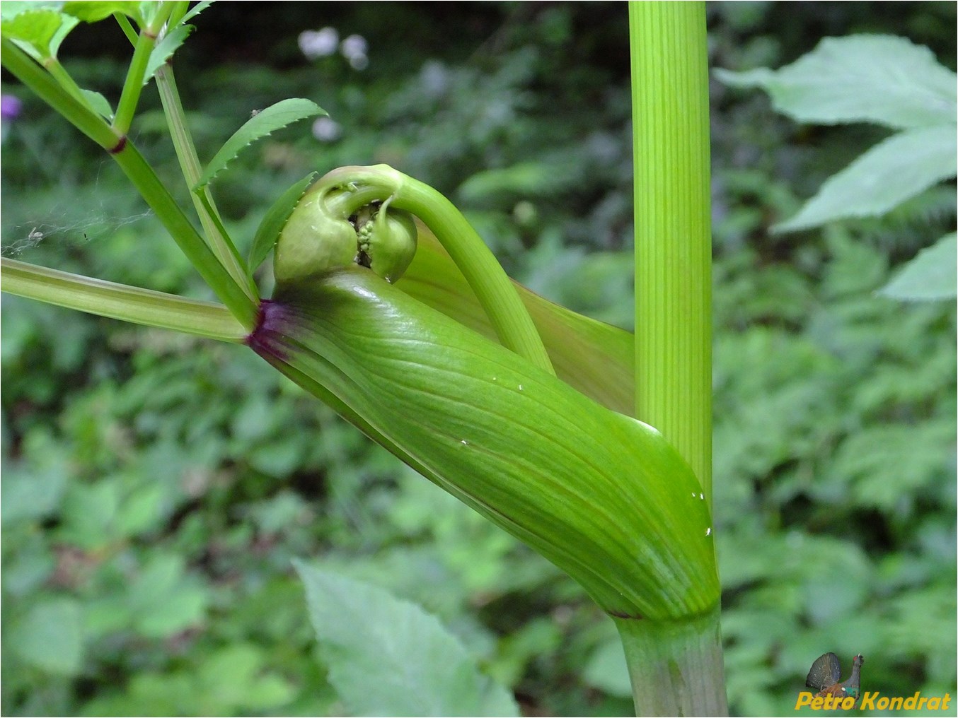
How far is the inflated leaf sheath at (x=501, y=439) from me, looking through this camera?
Approximately 28 cm.
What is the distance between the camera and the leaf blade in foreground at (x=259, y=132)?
Estimated at 26 cm.
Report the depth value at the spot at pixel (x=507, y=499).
That's 28 cm.
